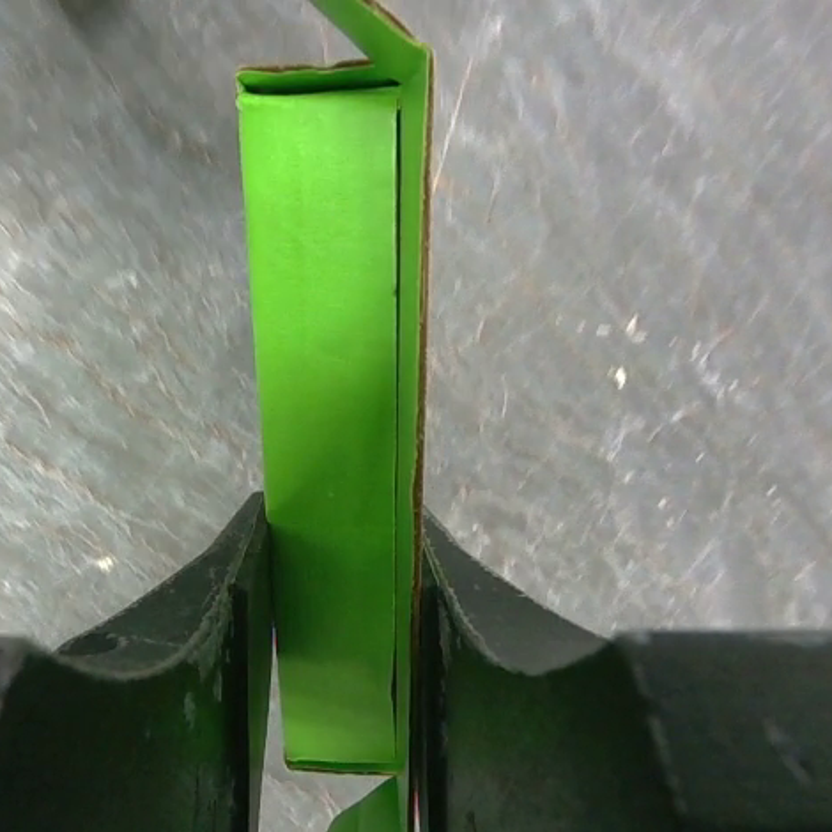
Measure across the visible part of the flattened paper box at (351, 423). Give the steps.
Actual size ≈ 2.6 cm
Edge pixels: (260, 422), (421, 425)
Size in the image = sqrt((421 - 260)^2 + (425 - 422)^2) = 161 px
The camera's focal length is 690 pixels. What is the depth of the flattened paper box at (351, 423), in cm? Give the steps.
Depth = focal length * actual size / size in the image = 690 * 2.6 / 161 = 11.1 cm
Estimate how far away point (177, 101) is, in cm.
23.8
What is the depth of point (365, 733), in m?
0.133
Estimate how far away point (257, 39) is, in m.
0.249
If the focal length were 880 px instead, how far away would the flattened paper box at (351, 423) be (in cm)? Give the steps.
Depth = focal length * actual size / size in the image = 880 * 2.6 / 161 = 14.2 cm
